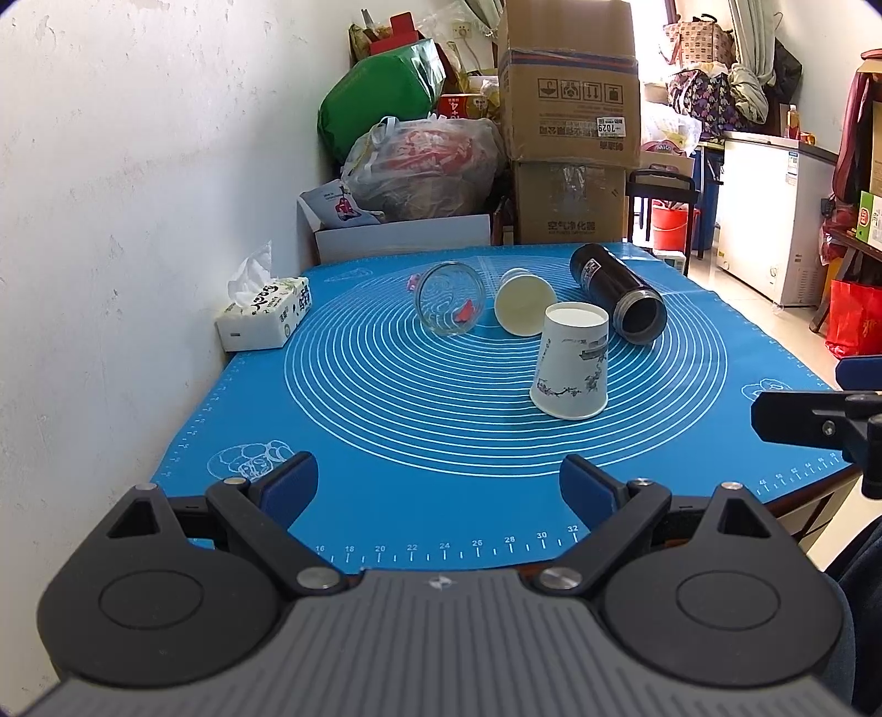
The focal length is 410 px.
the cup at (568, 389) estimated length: 95 mm
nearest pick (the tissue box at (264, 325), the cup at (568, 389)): the cup
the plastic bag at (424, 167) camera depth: 800 mm
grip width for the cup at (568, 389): 56 mm
